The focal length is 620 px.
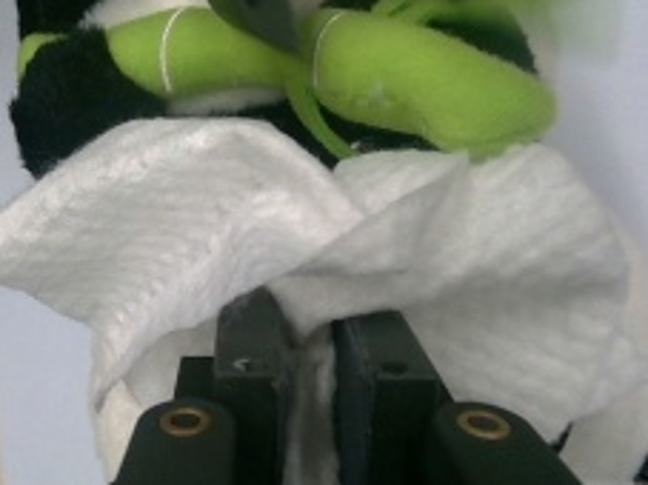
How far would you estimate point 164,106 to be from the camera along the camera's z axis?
0.138 meters

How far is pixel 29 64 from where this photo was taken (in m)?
0.141

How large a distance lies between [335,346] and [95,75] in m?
0.086

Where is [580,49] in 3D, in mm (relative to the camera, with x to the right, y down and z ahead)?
(101, -76, 267)

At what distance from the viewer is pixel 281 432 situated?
0.075 metres

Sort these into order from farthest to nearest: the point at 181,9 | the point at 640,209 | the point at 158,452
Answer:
1. the point at 640,209
2. the point at 181,9
3. the point at 158,452

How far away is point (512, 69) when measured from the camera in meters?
0.100

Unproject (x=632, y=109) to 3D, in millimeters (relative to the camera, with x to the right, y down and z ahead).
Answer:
(116, -50, 258)

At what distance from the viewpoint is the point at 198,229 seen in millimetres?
78

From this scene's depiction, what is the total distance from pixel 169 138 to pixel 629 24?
25.5 centimetres

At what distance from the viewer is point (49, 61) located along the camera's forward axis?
0.136 meters

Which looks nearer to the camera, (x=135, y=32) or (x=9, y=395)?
(x=135, y=32)

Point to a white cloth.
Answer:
(232, 221)

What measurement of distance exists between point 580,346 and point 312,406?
3.9 centimetres

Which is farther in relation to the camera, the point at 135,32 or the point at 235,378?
the point at 135,32

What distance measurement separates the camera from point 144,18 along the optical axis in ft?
0.455

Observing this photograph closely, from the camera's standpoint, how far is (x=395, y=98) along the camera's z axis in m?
0.106
